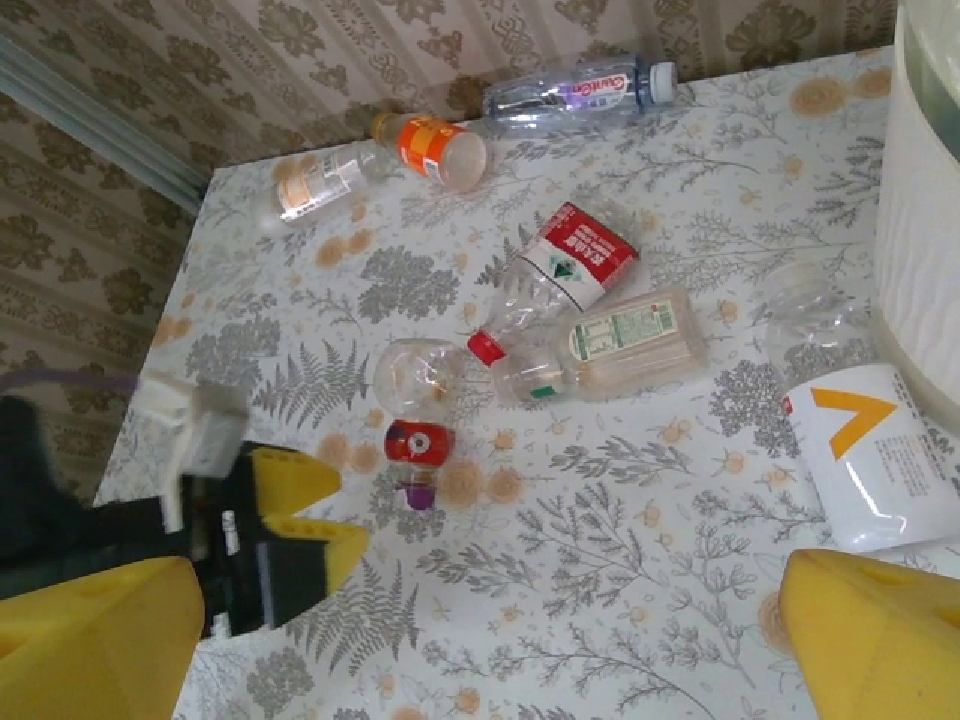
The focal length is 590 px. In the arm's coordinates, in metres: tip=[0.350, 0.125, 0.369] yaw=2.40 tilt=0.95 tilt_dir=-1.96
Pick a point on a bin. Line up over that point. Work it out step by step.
Bin: pixel (923, 209)
Where the gripper would land: (724, 612)
Gap right in the picture ≈ 0.119 m
Gap up in the picture ≈ 0.137 m
Picture right, in the arm's axes = (cos(yaw), sin(yaw)) = (cos(2.40), sin(2.40)) = (-0.737, 0.675)
Picture up, in the arm's axes = (-sin(yaw), cos(yaw)) = (-0.675, -0.737)
Move = gap right · picture right + gap up · picture up = 0.119 · (-0.737, 0.675) + 0.137 · (-0.675, -0.737) = (-0.180, -0.021) m
Goal = tip + move = (0.350, 0.125) + (-0.180, -0.021) = (0.170, 0.104) m
Length of the move = √((-0.180)² + (-0.021)²) = 0.181 m
Lined up to begin with (within 0.02 m)? 0.181 ≥ 0.02, so no
